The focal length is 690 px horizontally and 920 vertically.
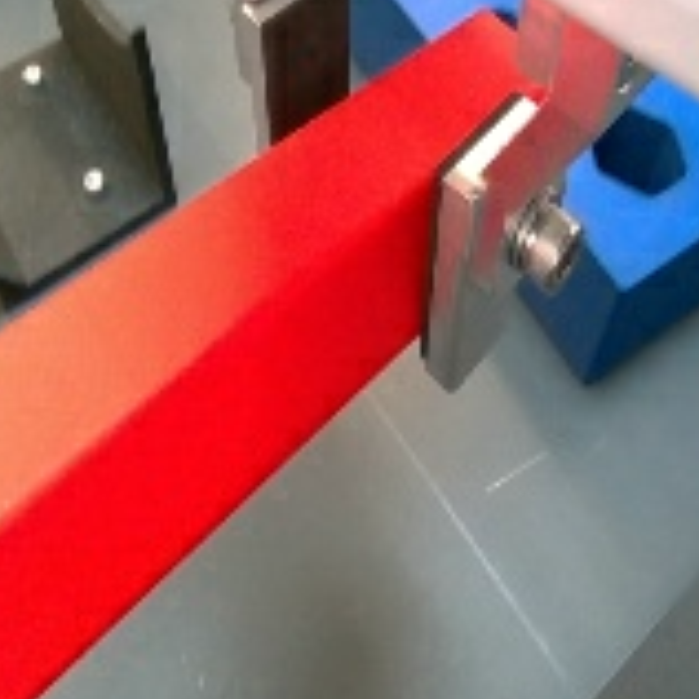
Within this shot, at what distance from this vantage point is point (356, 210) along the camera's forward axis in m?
0.111

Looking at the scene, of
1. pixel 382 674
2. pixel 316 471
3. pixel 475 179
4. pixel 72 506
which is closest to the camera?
pixel 72 506

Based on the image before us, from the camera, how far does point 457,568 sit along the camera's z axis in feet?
0.859

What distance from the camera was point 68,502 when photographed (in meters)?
0.088

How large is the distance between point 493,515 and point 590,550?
0.039m

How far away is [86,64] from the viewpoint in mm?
366

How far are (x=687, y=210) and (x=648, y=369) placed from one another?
55 mm

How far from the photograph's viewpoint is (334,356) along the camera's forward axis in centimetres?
11.6

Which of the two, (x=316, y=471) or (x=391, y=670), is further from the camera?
(x=316, y=471)

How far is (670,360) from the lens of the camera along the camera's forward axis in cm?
30.8

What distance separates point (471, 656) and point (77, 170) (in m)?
0.254

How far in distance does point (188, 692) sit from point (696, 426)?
222 millimetres

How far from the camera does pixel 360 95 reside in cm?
12.5

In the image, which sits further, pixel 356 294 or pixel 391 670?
pixel 391 670

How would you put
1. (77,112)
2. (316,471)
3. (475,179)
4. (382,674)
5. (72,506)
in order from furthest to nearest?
(77,112), (316,471), (382,674), (475,179), (72,506)

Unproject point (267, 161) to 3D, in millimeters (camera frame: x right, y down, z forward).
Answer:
(-14, -23, 116)

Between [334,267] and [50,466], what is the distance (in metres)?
0.046

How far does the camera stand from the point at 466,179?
10.9 cm

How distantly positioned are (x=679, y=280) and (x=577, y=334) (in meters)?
0.044

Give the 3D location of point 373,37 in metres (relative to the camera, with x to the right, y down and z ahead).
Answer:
(0.013, -0.124, 0.373)

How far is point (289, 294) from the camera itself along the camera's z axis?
0.338 feet

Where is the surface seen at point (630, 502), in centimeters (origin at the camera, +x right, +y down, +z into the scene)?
(11.3, 4.6, 27.6)

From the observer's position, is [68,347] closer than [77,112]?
Yes
